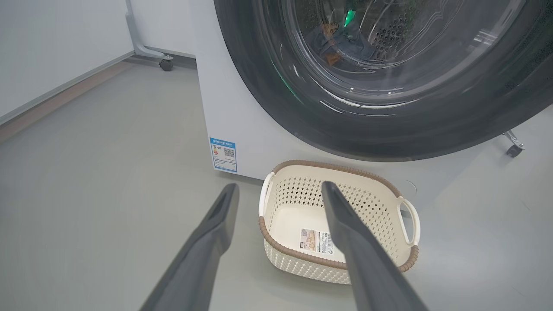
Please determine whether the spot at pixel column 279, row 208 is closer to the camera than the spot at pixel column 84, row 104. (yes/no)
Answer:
yes
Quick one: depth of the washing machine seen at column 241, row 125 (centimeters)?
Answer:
44.0 cm
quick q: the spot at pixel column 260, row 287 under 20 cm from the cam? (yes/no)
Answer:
no
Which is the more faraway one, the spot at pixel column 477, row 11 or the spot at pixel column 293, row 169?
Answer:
the spot at pixel column 293, row 169
